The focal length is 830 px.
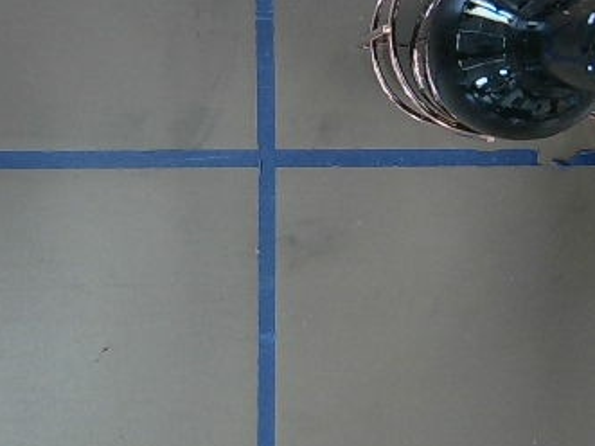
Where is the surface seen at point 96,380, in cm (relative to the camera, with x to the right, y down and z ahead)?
(-11.6, 9.1, 48.4)

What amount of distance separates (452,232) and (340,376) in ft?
0.347

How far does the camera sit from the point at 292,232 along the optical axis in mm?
472

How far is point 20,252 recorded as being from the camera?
471mm

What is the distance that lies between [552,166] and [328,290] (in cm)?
14.6

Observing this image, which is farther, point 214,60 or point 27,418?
point 27,418

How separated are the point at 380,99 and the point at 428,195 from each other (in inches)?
2.39

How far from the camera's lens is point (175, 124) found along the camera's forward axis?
0.461m

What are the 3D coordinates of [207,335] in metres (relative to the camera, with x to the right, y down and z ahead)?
(-0.052, 0.065, 0.481)

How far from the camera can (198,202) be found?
0.468m

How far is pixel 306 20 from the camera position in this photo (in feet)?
1.485

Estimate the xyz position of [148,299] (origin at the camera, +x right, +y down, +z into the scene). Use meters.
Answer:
(-0.085, 0.043, 0.477)

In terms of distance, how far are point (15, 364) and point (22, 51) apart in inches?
6.98

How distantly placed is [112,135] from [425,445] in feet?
0.838

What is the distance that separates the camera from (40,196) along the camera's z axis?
18.34 inches

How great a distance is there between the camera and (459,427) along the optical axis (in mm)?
494

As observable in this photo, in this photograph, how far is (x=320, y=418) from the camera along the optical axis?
491 mm

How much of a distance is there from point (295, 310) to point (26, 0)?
22.6 centimetres

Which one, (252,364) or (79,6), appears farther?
(252,364)

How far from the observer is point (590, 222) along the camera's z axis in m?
0.475

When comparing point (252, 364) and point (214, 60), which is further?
point (252, 364)
